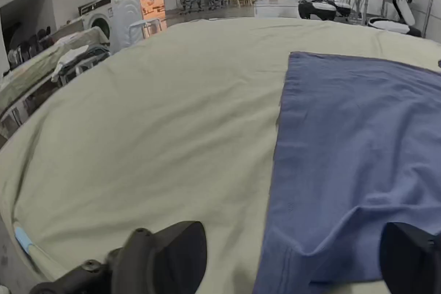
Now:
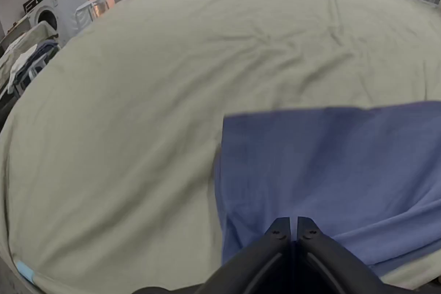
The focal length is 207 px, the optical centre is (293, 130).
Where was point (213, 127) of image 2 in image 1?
[258, 147]
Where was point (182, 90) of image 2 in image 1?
[229, 110]
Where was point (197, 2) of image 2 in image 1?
[249, 36]
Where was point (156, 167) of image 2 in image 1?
[192, 175]
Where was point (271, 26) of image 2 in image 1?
[319, 65]
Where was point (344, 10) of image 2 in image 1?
[388, 55]
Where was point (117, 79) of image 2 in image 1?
[165, 90]
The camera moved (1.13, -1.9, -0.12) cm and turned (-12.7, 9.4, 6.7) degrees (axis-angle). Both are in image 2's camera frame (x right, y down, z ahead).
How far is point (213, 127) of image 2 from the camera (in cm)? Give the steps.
In image 1: (258, 147)
Lens distortion: small
With the camera's turn undone = (258, 147) rotated by (12.7, -9.4, -6.7) degrees = (221, 107)
Shift in y = 107 - 127 = -20 px
Pixels from centre = 107 - 130 = -23 px
Depth = (focal length * move down - pixels from centre * move ahead) / shift = (207 * (-1.9) - (-23) * (-0.12)) / (-20) = (-393.3 - 2.76) / (-20) = -396.06 / (-20) = 19.8 cm
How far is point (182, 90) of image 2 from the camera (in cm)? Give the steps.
In image 1: (229, 110)
Lens distortion: too large to triangulate
Depth by eye ~ 23.9 cm
